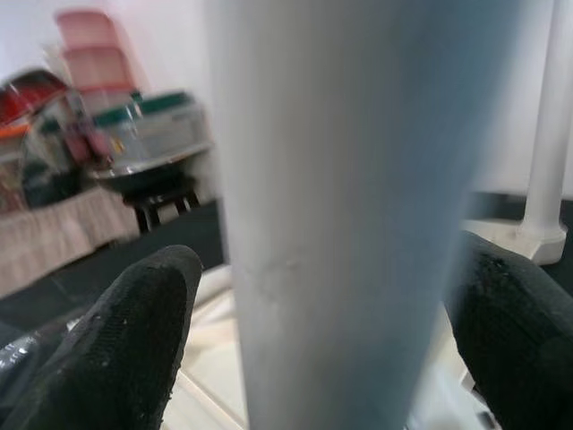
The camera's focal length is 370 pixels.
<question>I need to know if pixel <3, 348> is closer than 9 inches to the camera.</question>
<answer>no</answer>
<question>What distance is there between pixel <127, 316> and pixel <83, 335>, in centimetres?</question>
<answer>0.7</answer>
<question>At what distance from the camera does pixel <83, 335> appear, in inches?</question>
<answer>2.4</answer>
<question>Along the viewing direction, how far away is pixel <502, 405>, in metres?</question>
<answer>0.067</answer>
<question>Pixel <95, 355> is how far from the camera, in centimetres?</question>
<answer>5.9</answer>
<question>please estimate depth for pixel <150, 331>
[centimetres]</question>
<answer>7.0</answer>
